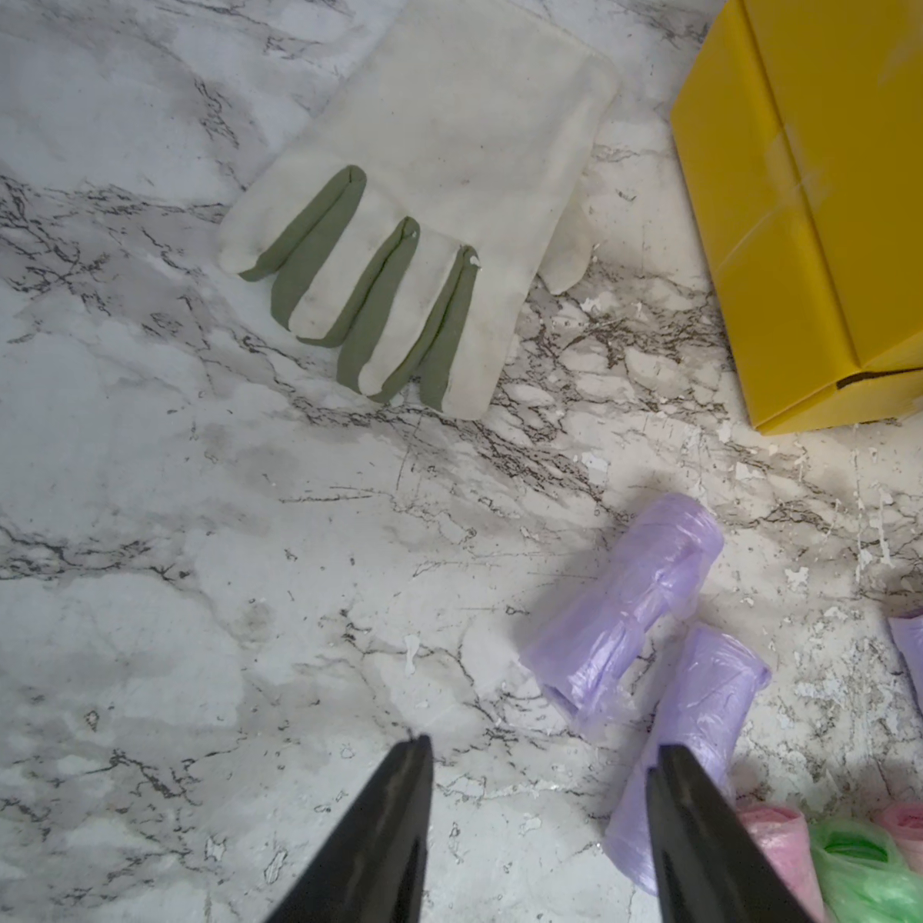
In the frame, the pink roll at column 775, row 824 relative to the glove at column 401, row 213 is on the right.
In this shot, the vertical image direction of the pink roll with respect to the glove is down.
